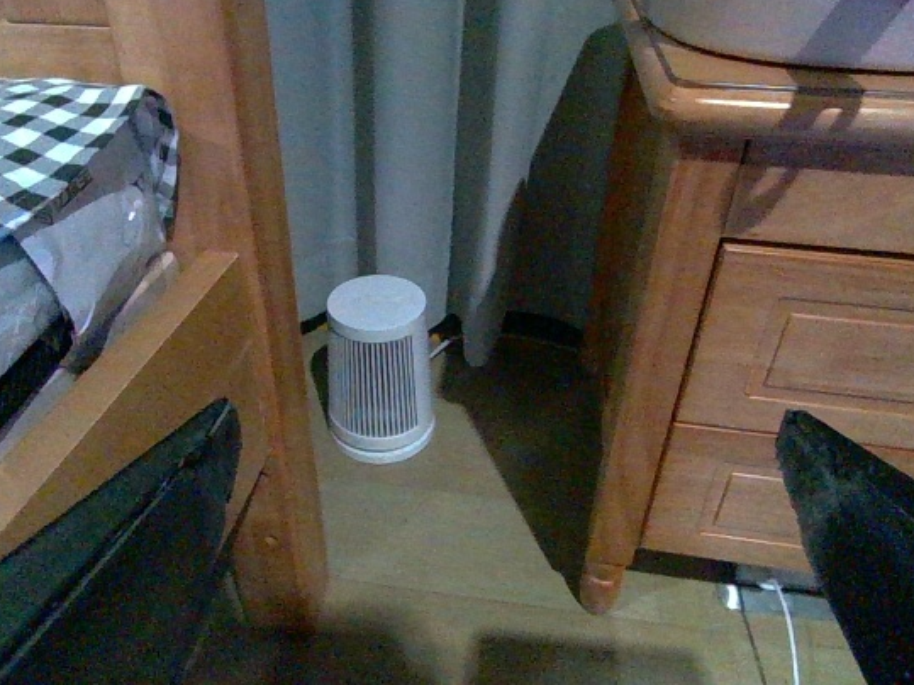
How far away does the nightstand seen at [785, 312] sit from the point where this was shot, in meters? 0.422 m
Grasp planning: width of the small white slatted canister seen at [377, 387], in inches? 4.5 in
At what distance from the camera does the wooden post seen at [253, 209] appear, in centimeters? 39.8 cm
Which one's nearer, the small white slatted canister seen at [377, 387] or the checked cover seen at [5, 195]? the checked cover
